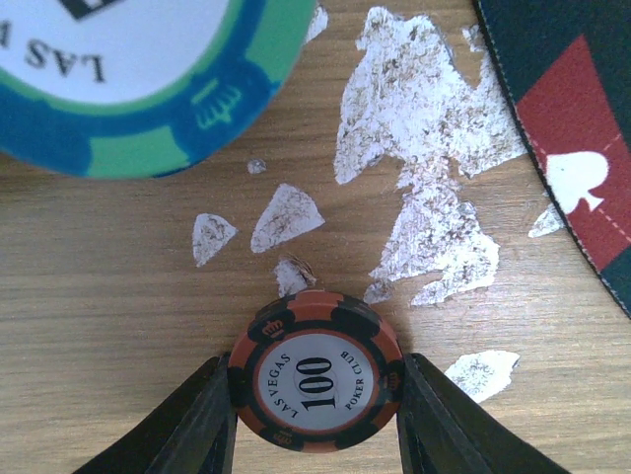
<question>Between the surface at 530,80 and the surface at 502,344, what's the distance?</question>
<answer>I get 6.1 cm.</answer>
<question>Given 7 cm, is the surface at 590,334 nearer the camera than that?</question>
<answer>No</answer>
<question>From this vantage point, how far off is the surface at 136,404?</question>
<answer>Roughly 9.9 cm.</answer>
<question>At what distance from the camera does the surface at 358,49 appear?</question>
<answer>That's 7.5 cm.</answer>
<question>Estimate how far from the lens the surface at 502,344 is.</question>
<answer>I'd say 9.5 cm.</answer>
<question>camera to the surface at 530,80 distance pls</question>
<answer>Depth: 7.4 cm.</answer>
